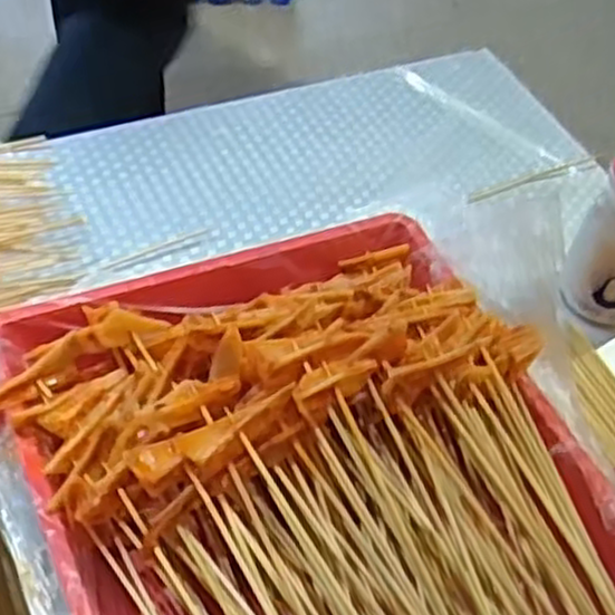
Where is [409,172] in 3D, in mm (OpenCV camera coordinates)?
(77, -100, 682)

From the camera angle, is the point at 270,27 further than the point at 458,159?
Yes

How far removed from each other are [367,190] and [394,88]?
0.139m

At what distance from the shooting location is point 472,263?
19.84 inches

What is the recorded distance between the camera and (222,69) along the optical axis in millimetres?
1865

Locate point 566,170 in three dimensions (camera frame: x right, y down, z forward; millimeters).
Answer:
(205, -105, 713)

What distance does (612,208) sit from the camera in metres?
0.539

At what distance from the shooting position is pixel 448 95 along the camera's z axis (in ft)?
2.504

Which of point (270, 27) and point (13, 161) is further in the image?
point (270, 27)

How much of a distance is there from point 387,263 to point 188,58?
1479 mm

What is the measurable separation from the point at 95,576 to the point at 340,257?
0.243m

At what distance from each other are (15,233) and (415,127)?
0.342m

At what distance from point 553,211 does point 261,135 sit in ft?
0.890

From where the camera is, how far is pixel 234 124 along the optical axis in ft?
2.256

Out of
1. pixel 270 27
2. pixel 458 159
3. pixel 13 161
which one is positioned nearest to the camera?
pixel 13 161

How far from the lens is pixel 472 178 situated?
69.2 cm

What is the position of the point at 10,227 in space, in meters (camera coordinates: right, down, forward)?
(-0.179, -0.047, 0.526)

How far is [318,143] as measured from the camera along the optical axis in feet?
2.254

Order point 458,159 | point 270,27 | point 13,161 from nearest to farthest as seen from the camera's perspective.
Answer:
1. point 13,161
2. point 458,159
3. point 270,27

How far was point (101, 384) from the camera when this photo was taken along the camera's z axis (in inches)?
16.11

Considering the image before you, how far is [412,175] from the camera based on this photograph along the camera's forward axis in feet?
2.228

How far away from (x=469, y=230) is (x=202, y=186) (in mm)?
212

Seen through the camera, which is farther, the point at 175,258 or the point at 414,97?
the point at 414,97
